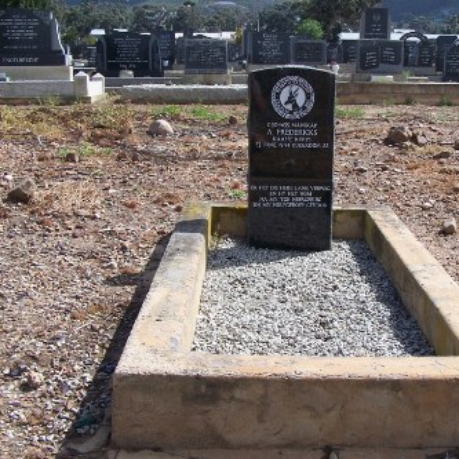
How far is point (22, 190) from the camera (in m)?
7.430
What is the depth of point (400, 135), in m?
11.062
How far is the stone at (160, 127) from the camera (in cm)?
1169.1
